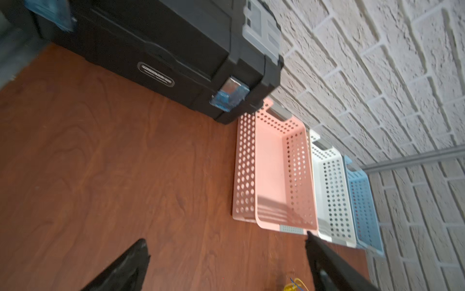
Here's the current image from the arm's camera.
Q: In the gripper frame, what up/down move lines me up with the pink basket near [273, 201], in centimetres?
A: Down by 22.8 centimetres
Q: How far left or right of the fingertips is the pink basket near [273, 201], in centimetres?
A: Right by 12.0 centimetres
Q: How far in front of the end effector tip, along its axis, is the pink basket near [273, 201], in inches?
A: 10.6 inches
